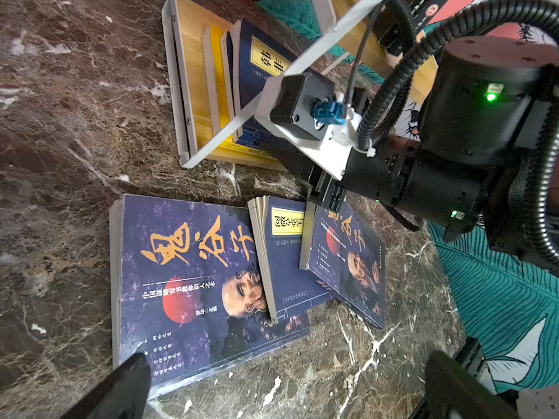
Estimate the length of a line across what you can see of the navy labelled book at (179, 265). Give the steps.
True size ~ 15.7 cm
Endpoints: (152, 197), (222, 369)
Size in pixels = sqrt((222 - 152)**2 + (369 - 197)**2) = 186 px
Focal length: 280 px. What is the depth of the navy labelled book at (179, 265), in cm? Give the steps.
Depth = focal length * true size / size in pixels = 280 * 15.7 / 186 = 23.6 cm
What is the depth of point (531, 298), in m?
0.686
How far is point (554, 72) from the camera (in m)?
0.149
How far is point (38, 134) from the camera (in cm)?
22.8
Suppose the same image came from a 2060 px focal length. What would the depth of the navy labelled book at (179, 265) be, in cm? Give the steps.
Depth = focal length * true size / size in pixels = 2060 * 15.7 / 186 = 173.9 cm
